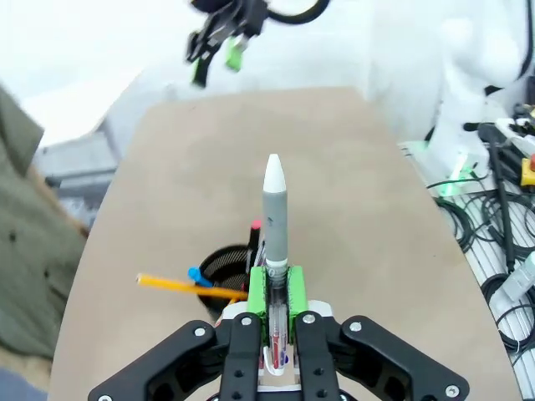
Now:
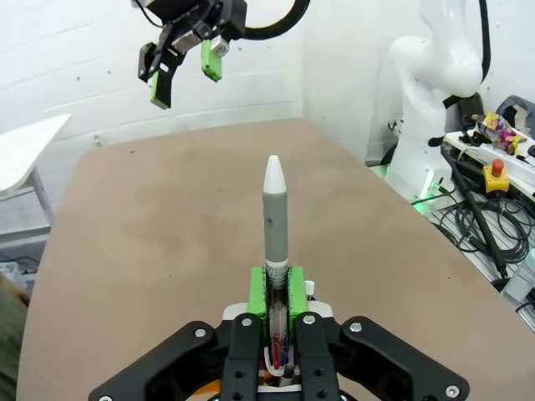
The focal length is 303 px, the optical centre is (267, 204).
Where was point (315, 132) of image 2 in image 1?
[358, 104]
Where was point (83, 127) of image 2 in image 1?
[155, 77]
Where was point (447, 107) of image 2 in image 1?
[489, 94]
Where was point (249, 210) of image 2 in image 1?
hidden
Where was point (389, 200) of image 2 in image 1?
[404, 178]
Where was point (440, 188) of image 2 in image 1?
[471, 172]
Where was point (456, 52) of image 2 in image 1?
[493, 43]
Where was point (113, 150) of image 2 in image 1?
[176, 107]
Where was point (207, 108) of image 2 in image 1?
[275, 65]
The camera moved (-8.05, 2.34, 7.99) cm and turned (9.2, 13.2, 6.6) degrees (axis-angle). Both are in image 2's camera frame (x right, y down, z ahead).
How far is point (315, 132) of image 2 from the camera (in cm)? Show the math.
Same point in image 1: (358, 104)
Lens distortion: too large to triangulate
Depth ~ 70.2 cm
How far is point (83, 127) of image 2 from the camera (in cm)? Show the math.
Same point in image 1: (155, 77)
Lens distortion: too large to triangulate
Depth ~ 142.5 cm
